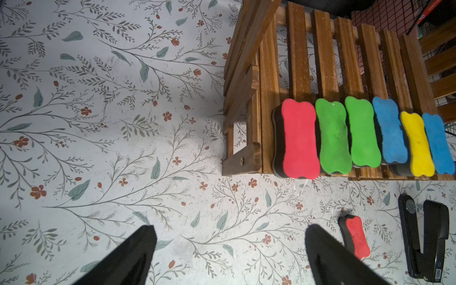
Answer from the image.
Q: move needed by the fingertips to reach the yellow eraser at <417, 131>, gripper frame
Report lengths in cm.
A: right by 21.4, up by 1.7 and forward by 10.4
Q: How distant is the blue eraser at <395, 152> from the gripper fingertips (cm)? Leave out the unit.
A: 19.7
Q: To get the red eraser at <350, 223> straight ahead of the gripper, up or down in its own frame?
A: down
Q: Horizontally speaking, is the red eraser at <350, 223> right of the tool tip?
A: yes
